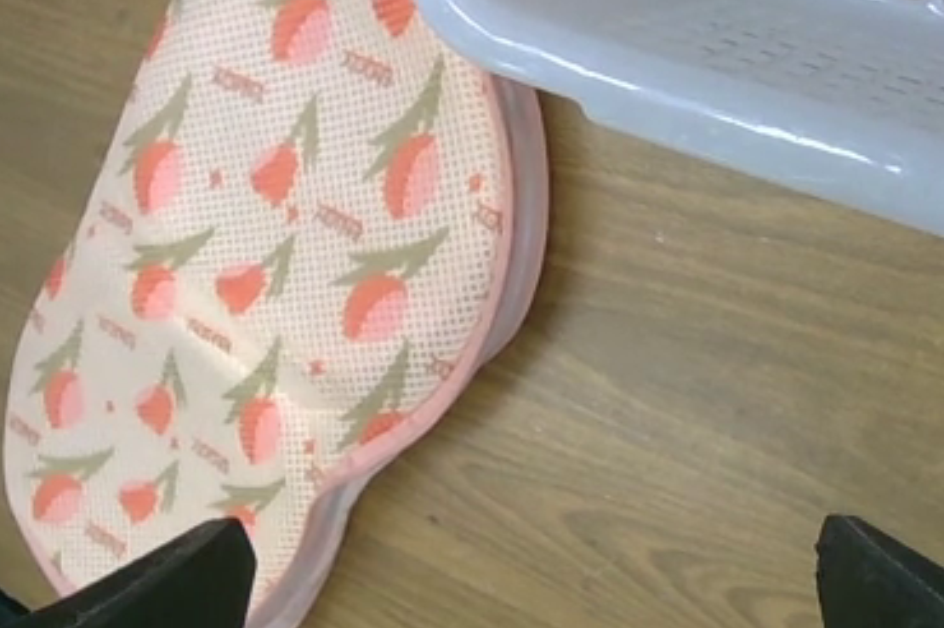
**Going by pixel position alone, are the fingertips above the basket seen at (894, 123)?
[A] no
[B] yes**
A

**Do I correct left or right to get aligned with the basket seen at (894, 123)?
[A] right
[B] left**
A

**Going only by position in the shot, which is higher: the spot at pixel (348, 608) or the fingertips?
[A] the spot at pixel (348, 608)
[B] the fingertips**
B

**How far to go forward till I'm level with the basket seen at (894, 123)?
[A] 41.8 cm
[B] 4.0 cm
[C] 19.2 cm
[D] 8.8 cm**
D

